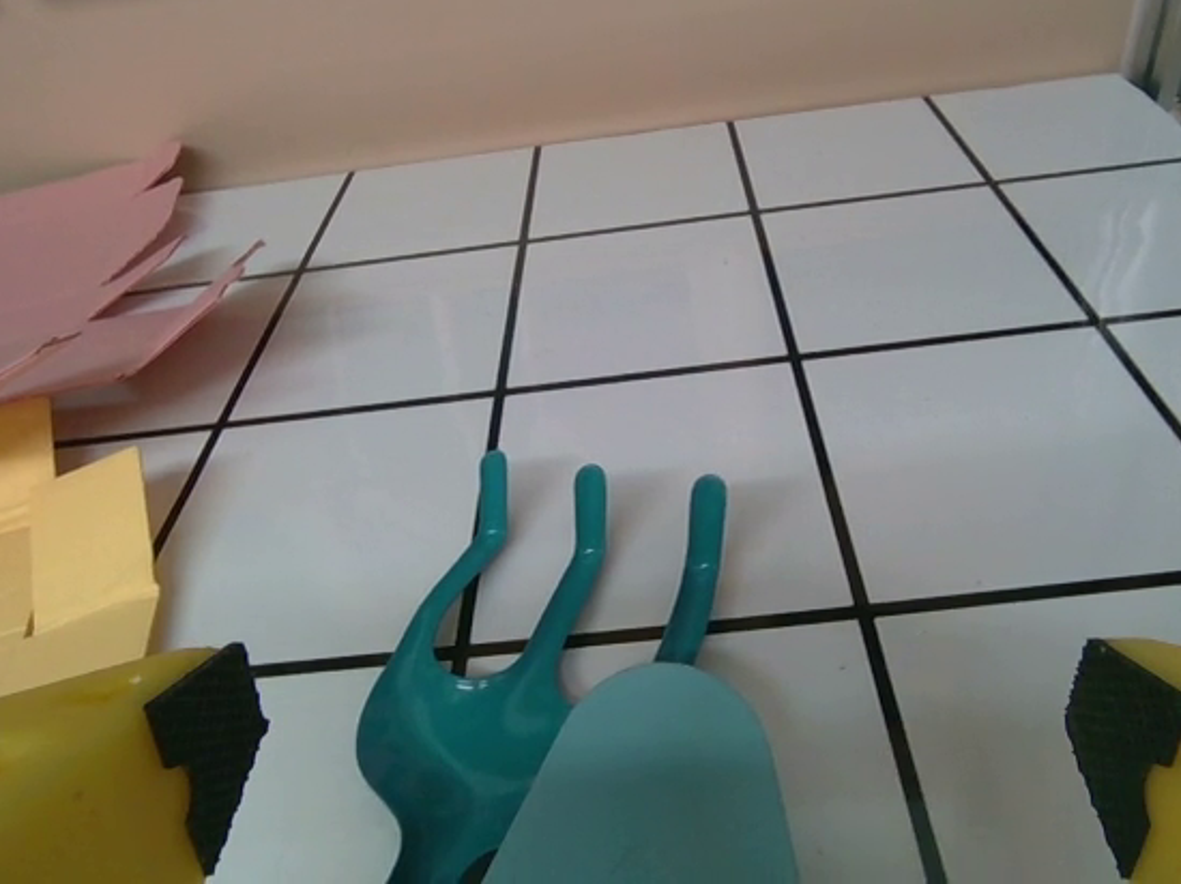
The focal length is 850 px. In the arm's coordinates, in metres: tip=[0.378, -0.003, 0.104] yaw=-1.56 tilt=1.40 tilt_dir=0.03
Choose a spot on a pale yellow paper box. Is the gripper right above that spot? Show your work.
Pale yellow paper box: at (54, 550)
Where the gripper would land: below the picture
Gap right in the picture ≈ -0.182 m
Gap up in the picture ≈ 0.108 m
Picture right, in the arm's axes = (cos(yaw), sin(yaw)) = (cos(-1.56), sin(-1.56)) = (0.011, -1.000)
Picture up, in the arm's axes = (-sin(yaw), cos(yaw)) = (1.000, 0.011)
Move = gap right × picture right + gap up × picture up = -0.182 × (0.011, -1.000) + 0.108 × (1.000, 0.011) = (0.106, 0.183) m
Target = tip + move = (0.378, -0.003) + (0.106, 0.183) = (0.484, 0.180) m
Length of the move = √(0.106² + 0.183²) = 0.211 m
Lined up (within 0.02 m)? 0.211 ≥ 0.02, so no
